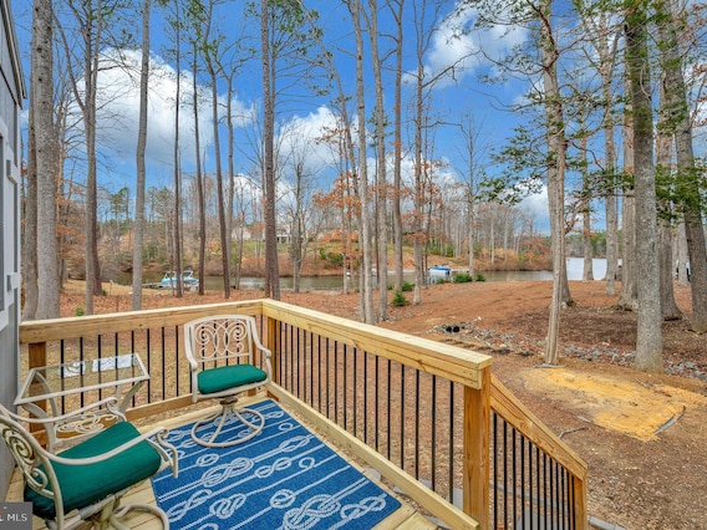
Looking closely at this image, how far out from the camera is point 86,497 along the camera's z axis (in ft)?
4.23

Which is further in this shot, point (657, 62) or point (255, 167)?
point (255, 167)

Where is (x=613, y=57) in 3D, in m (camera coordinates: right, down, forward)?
(3.52, -2.82, 4.87)

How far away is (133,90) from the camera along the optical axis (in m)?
7.96

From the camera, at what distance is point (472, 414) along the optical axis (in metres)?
1.56

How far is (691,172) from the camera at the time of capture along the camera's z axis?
6202mm

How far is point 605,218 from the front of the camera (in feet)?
39.9

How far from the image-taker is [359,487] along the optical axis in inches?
79.0

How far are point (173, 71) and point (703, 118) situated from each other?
14.4 m

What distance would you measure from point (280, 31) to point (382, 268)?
267 inches

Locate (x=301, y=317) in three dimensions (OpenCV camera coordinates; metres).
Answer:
(-0.39, 0.39, 2.61)

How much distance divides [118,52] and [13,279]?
24.6 feet

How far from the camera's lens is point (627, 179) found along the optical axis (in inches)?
233

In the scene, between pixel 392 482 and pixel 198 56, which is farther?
pixel 198 56

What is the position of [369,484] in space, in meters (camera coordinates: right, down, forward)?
(0.09, 1.27, 2.03)

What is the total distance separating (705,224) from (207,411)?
30.9ft

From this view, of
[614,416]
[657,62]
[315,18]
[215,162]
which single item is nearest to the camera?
[614,416]

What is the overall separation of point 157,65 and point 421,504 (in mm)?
10101

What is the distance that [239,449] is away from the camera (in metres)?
2.35

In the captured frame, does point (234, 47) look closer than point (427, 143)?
Yes

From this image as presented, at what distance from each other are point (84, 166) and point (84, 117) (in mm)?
2747

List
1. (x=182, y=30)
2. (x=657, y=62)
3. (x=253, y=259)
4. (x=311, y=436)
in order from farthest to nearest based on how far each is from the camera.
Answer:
(x=253, y=259), (x=182, y=30), (x=657, y=62), (x=311, y=436)

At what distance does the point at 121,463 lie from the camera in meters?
1.45
